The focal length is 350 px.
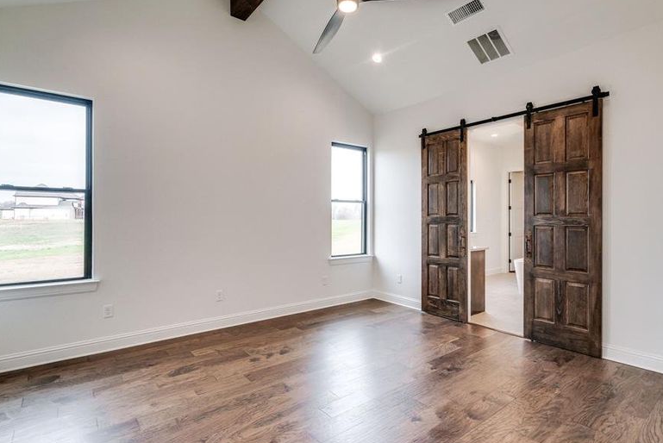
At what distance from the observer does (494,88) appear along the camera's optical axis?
405cm

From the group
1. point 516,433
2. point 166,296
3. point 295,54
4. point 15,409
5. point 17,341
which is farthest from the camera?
point 295,54

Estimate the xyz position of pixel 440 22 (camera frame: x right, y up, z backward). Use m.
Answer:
(1.16, 2.11, -3.64)

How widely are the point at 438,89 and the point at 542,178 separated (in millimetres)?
1828

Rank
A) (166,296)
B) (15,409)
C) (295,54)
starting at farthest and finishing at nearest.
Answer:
(295,54)
(166,296)
(15,409)

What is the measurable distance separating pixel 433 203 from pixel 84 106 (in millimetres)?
4124

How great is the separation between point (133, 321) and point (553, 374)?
4061 millimetres

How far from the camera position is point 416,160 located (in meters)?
5.08

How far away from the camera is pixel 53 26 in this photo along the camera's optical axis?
3.41m

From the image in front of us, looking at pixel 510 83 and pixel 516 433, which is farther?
pixel 510 83

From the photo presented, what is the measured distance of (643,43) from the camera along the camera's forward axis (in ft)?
9.59

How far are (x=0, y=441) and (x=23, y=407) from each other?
1.43 ft

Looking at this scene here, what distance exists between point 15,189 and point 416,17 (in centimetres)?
421

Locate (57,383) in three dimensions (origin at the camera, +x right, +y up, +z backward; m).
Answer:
(-2.23, -1.32, -3.07)

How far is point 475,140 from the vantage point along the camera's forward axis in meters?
7.55

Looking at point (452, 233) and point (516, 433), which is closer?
point (516, 433)

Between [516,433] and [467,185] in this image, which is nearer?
[516,433]

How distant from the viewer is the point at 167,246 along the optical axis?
13.2ft

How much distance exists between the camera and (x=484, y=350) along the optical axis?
352 cm

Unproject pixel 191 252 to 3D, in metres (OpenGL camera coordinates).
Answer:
(-1.58, -0.34, -4.16)

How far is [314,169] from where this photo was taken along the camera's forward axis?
510 cm

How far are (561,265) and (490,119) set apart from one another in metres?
1.82

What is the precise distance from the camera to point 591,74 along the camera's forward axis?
324 centimetres
